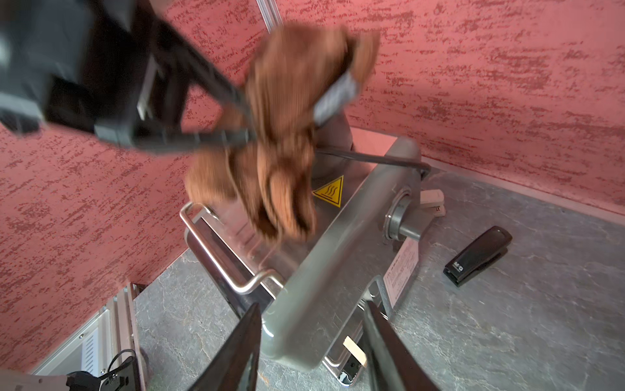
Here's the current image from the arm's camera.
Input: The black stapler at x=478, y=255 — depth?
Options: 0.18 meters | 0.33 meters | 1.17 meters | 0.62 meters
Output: 0.33 meters
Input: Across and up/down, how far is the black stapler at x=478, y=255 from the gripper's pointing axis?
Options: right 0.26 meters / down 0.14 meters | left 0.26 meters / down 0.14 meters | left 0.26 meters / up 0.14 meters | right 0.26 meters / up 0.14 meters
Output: right 0.26 meters / down 0.14 meters
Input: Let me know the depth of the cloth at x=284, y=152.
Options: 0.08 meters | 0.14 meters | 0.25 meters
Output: 0.14 meters
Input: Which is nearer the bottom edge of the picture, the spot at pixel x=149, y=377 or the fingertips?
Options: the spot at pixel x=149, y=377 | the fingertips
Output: the spot at pixel x=149, y=377
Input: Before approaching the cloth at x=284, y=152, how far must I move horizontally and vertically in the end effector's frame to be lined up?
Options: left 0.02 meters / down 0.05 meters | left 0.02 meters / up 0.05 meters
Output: left 0.02 meters / up 0.05 meters
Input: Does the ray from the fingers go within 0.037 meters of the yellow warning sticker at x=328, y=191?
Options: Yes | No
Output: Yes
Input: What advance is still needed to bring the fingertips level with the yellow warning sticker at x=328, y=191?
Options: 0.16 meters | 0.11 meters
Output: 0.11 meters
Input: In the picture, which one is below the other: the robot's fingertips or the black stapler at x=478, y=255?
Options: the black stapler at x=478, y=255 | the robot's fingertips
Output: the robot's fingertips
